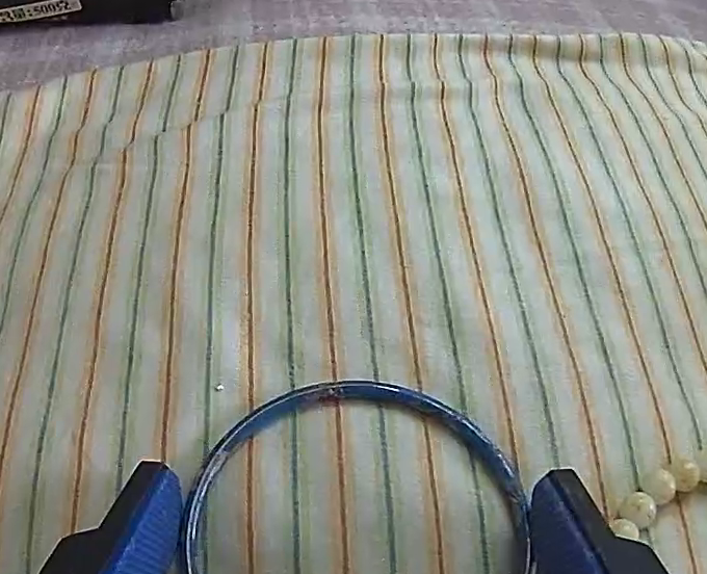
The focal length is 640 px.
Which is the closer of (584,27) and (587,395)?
(587,395)

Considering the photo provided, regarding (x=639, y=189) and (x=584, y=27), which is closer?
(x=639, y=189)

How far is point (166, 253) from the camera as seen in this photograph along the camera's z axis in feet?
0.51

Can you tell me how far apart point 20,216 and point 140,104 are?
0.05m

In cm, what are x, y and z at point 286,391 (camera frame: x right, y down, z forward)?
(-1.4, 2.2, 13.5)

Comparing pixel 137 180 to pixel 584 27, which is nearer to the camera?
pixel 137 180

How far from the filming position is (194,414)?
131 mm

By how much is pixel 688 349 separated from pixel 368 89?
0.12m

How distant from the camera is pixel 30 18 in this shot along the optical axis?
0.22m

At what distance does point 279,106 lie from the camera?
0.19m

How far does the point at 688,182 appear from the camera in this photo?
180mm

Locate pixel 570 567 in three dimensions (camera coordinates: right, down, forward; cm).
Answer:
(3.5, 4.5, 9.3)

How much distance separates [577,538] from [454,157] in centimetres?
11.6

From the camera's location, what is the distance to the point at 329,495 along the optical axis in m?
0.12

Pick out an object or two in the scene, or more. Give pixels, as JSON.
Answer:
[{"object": "blue bangle", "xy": [351, 554]}]

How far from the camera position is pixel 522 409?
135 mm

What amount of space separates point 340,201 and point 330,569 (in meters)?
0.09

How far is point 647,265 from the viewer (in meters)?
0.16
